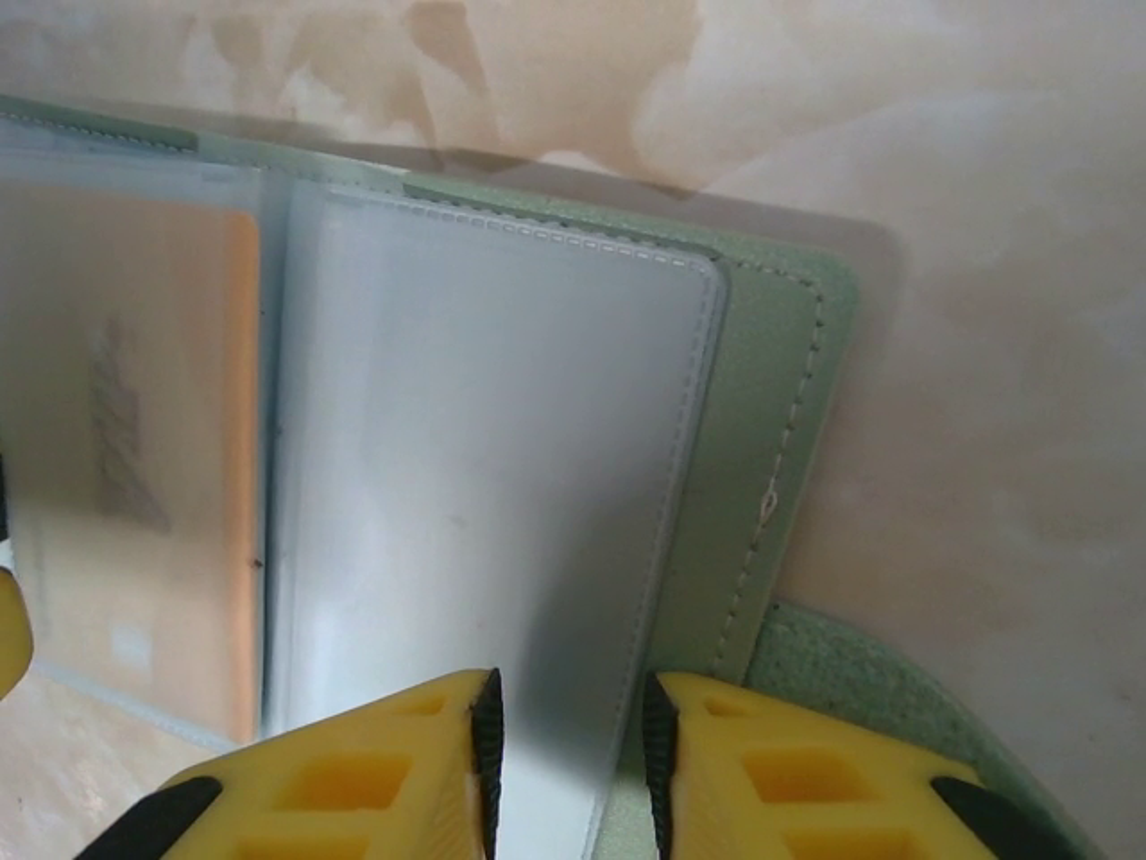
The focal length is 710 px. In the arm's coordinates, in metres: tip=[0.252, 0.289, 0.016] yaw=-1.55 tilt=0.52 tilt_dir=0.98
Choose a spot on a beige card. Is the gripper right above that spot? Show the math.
Beige card: pixel (129, 296)
Where the gripper would land: (582, 698)
Offset right in the image ≈ -0.072 m
Offset up in the image ≈ 0.055 m
Image right, in the arm's axes = (cos(yaw), sin(yaw)) = (cos(-1.55), sin(-1.55)) = (0.021, -1.000)
Image up, in the arm's axes = (-sin(yaw), cos(yaw)) = (1.000, 0.021)
Move = offset right × image right + offset up × image up = -0.072 × (0.021, -1.000) + 0.055 × (1.000, 0.021) = (0.053, 0.073) m
Target = tip + move = (0.252, 0.289) + (0.053, 0.073) = (0.305, 0.362) m
Distance to move = √(0.053² + 0.073²) = 0.090 m
Lined up (within 0.02 m)? 0.090 ≥ 0.02, so no
